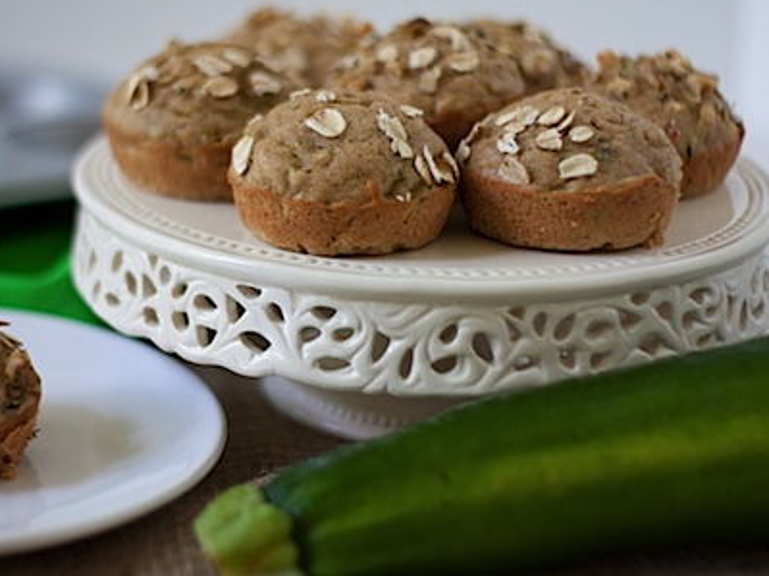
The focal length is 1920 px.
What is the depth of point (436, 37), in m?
0.687
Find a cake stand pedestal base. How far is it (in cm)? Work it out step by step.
Pixel: (349, 409)
Endpoints: (263, 393), (463, 401)
Span in pixels = √((463 − 263)² + (401 − 393)²) = 200 px
Real span ≈ 7.0 cm
Depth = focal length × real span ÷ span in pixels = 1920 × 7.0 ÷ 200 = 67.2 cm
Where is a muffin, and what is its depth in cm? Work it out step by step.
Pixel: (342, 176)
Endpoints: (230, 168), (455, 183)
Span in pixels = √((455 − 230)² + (183 − 168)²) = 225 px
Real span ≈ 7.3 cm
Depth = focal length × real span ÷ span in pixels = 1920 × 7.3 ÷ 225 = 62.3 cm
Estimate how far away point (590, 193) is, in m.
0.617
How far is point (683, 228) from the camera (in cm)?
65.4
